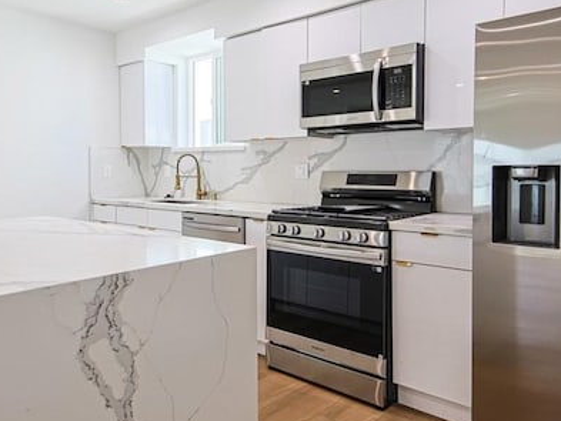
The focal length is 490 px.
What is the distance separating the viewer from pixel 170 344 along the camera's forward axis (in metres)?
1.29

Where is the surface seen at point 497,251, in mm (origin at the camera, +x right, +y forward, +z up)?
(859, 2016, -159)

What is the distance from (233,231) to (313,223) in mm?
652

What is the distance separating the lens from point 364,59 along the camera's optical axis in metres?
2.67

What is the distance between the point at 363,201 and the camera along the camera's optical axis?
3.04 meters

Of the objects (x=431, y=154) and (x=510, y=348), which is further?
(x=431, y=154)

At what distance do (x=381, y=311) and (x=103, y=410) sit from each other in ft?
5.16

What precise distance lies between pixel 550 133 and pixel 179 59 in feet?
10.8

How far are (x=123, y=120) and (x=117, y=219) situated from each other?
96 centimetres

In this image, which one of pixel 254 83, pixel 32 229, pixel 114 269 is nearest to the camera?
pixel 114 269

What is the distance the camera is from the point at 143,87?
13.5 feet

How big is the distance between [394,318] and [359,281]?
0.78ft

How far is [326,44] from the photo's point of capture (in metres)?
2.87

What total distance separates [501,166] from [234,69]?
2003 millimetres

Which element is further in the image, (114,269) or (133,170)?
(133,170)

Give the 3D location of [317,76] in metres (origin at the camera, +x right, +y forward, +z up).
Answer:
(0.22, 2.86, 0.80)

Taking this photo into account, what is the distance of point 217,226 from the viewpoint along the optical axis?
3173mm

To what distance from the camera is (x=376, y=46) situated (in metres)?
2.66

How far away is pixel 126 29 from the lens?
4179 mm

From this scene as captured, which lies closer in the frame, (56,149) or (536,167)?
(536,167)

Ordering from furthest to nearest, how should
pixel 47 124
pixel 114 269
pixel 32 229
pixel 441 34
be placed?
pixel 47 124, pixel 441 34, pixel 32 229, pixel 114 269

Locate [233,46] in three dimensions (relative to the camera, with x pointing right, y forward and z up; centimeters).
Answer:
(-33, 335, 115)

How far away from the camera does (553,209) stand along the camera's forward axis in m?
1.95
